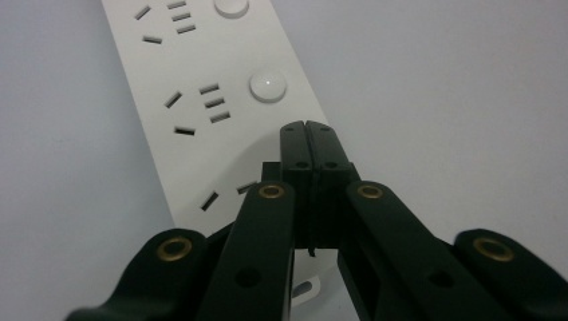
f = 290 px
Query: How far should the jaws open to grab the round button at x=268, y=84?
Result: Around 14 mm, I'd say.
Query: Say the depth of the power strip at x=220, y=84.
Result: The camera is 118 mm from the power strip at x=220, y=84.
